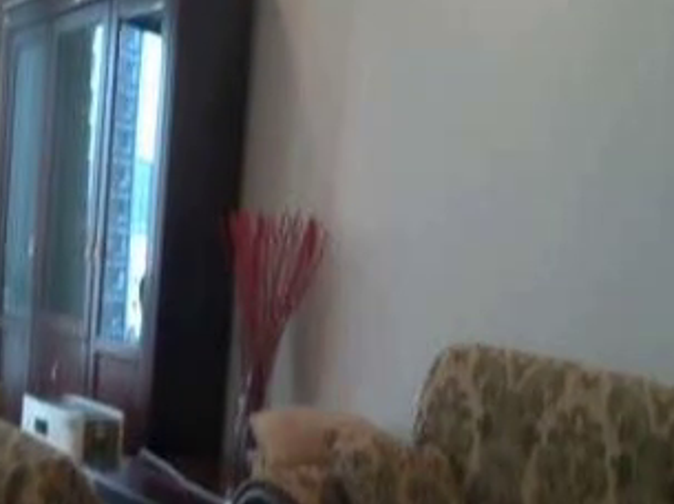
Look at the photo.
The z-distance from the camera to the spot at pixel <529, 147> is 2.4 meters.
In the depth comparison of the spot at pixel <666, 339> and the spot at pixel <82, 370>, the closer one is the spot at pixel <666, 339>.
The spot at pixel <566, 162> lies at roughly 2.3 meters from the camera.
